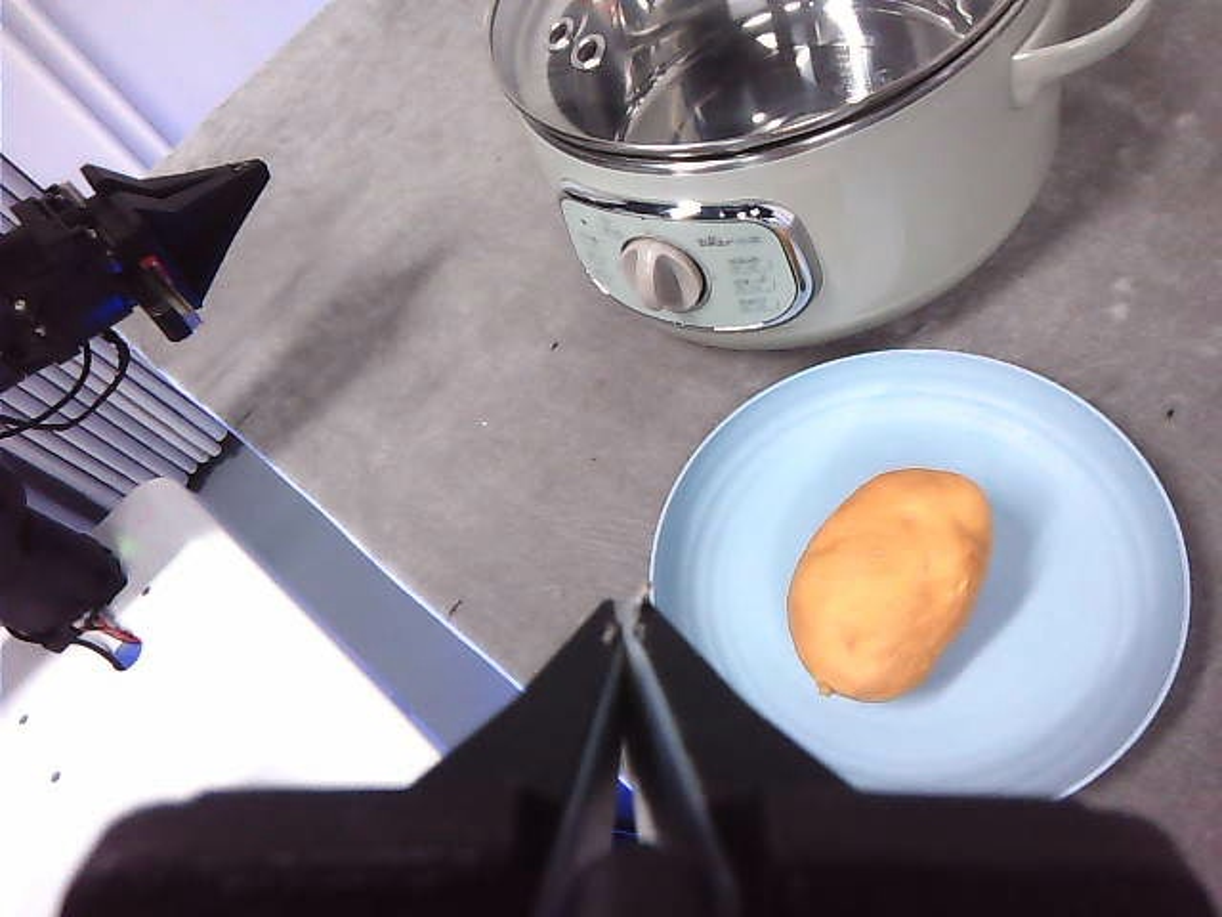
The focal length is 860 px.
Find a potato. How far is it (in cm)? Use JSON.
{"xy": [888, 577], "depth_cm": 30.1}
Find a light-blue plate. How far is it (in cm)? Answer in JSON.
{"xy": [1058, 673], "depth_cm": 32.0}
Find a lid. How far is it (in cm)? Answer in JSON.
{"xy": [642, 77], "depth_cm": 44.5}
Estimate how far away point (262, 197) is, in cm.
66.7
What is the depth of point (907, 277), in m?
0.374
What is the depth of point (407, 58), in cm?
69.9
